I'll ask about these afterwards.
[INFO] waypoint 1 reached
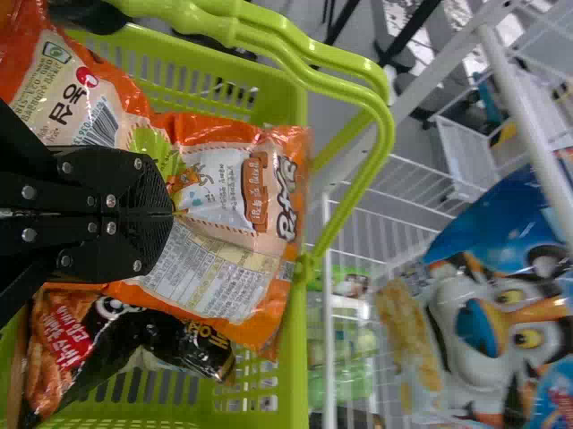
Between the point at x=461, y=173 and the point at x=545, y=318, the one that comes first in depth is the point at x=545, y=318.
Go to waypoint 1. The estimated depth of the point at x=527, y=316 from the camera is 31.5 cm.
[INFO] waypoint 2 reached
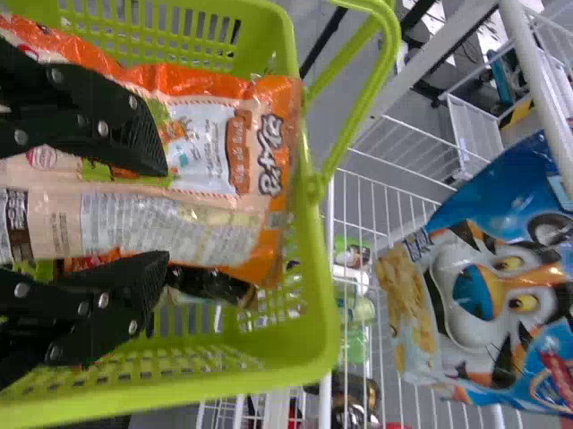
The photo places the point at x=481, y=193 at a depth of 38.2 cm.
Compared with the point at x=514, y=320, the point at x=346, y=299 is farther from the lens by 33.8 cm.
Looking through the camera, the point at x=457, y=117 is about 188.5 cm away.
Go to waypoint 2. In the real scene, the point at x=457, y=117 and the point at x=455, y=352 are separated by 182.1 cm, point to point.
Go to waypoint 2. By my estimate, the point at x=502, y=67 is 219.6 cm from the camera.
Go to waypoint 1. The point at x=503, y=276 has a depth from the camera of 34.1 cm.
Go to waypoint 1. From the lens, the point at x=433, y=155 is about 194.1 cm away.
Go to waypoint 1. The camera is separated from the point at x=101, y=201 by 12.8 cm.
